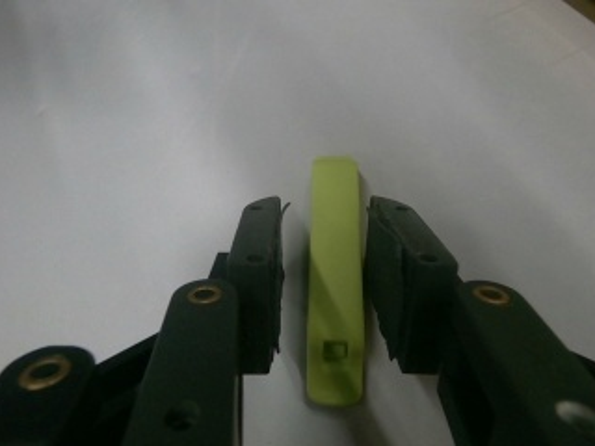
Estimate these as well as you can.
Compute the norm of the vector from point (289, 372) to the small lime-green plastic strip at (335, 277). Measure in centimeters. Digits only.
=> 3.0
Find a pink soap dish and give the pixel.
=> Can't see any pink soap dish
